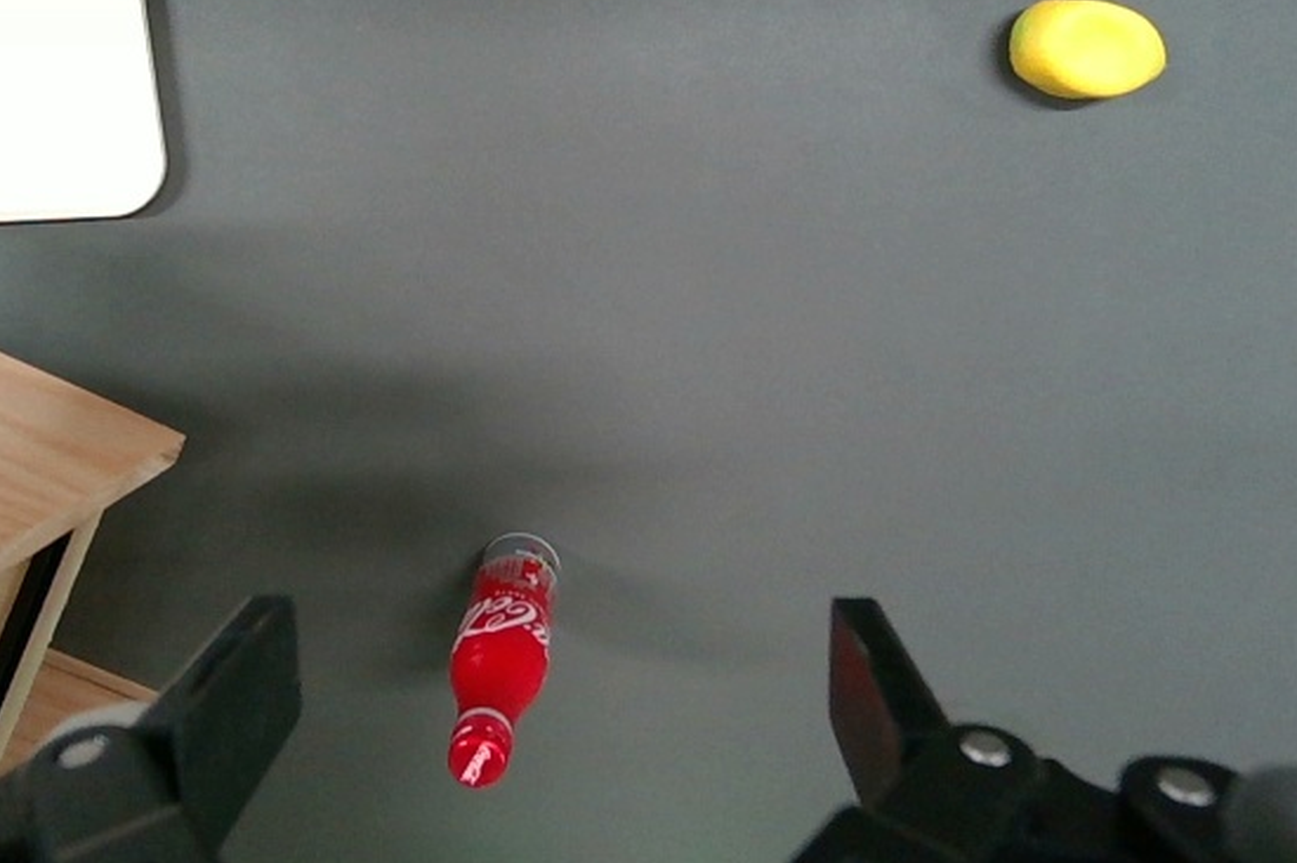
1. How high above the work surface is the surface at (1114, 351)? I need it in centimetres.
0.0
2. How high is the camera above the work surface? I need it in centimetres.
55.7
